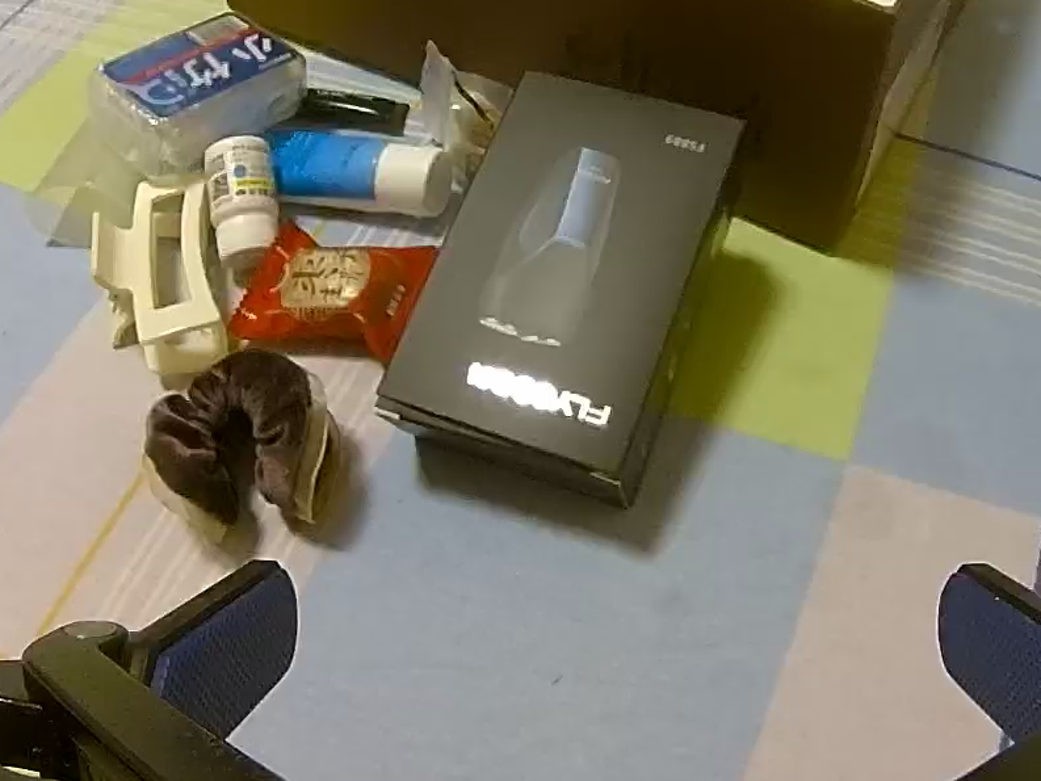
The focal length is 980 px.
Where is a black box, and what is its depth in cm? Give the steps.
Location: (567, 282)
Edge pixels: (444, 233), (683, 314)
Size in pixels = √((683 − 444)² + (314 − 233)²) = 252 px
Real size ≈ 8.0 cm
Distance from the camera = focal length × real size ÷ size in pixels = 980 × 8.0 ÷ 252 = 31.1 cm
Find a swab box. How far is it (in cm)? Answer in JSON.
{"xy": [201, 83], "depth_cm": 35.7}
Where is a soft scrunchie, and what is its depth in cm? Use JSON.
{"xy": [240, 439], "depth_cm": 29.5}
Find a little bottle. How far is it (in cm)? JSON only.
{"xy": [236, 197], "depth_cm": 35.0}
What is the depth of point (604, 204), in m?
0.305
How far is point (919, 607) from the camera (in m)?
0.292
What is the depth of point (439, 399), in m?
0.284
